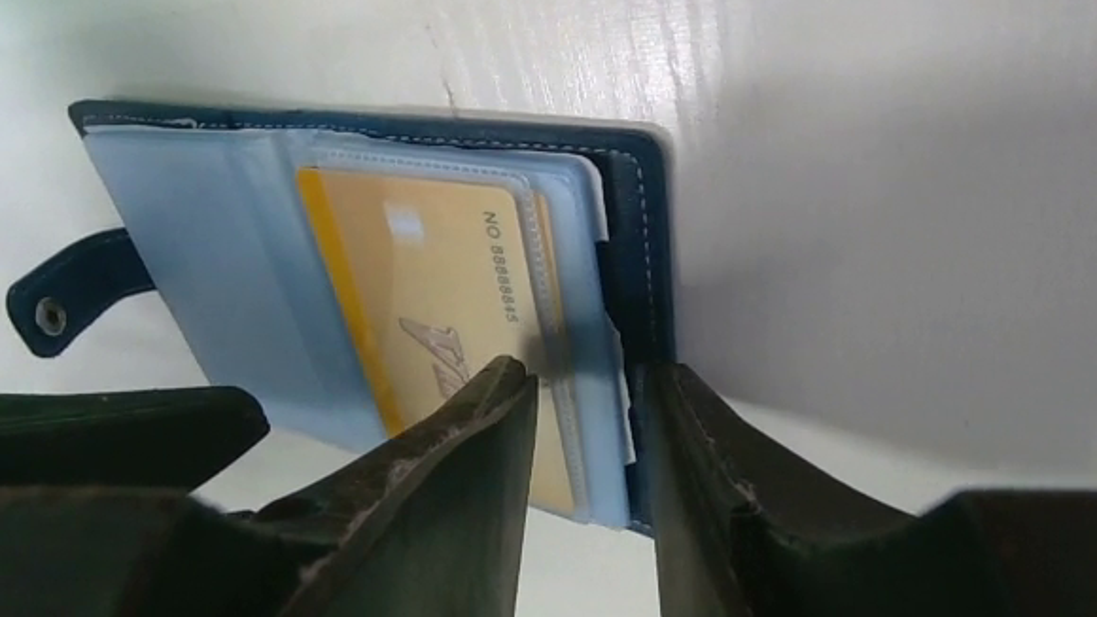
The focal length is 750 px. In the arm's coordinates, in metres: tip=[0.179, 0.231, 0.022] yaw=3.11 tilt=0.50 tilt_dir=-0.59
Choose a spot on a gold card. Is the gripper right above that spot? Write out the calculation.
Gold card: at (426, 264)
Where the gripper would land: (596, 363)
Offset right in the picture: about -0.038 m
Offset up in the picture: about 0.015 m
Picture right, in the arm's axes = (cos(yaw), sin(yaw)) = (cos(3.11), sin(3.11)) = (-1.000, 0.032)
Picture up, in the arm's axes = (-sin(yaw), cos(yaw)) = (-0.032, -1.000)
Move = offset right * picture right + offset up * picture up = -0.038 * (-1.000, 0.032) + 0.015 * (-0.032, -1.000) = (0.038, -0.016) m
New position = tip + move = (0.179, 0.231) + (0.038, -0.016) = (0.217, 0.215) m
Length of the move = sqrt(0.038^2 + (-0.016)^2) = 0.041 m
Lined up (within 0.02 m)? 0.041 >= 0.02, so no
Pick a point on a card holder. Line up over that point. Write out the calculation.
Card holder: at (233, 254)
Where the gripper would land: (596, 363)
Offset right in the picture: about -0.101 m
Offset up in the picture: about 0.000 m
Picture right, in the arm's axes = (cos(yaw), sin(yaw)) = (cos(3.11), sin(3.11)) = (-1.000, 0.032)
Picture up, in the arm's axes = (-sin(yaw), cos(yaw)) = (-0.032, -1.000)
Move = offset right * picture right + offset up * picture up = -0.101 * (-1.000, 0.032) + 0.000 * (-0.032, -1.000) = (0.101, -0.003) m
New position = tip + move = (0.179, 0.231) + (0.101, -0.003) = (0.280, 0.228) m
Length of the move = sqrt(0.101^2 + (-0.003)^2) = 0.101 m
Already lined up (within 0.02 m)? 0.101 >= 0.02, so no
